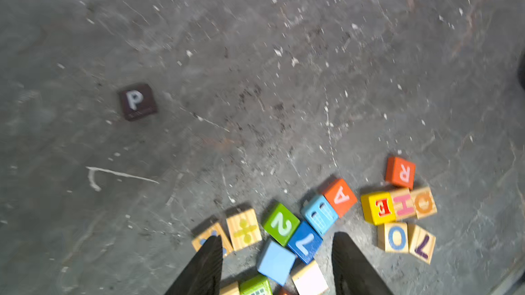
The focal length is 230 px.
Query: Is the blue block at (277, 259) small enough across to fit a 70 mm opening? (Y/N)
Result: Y
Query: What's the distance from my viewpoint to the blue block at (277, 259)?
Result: approx. 23.2 cm
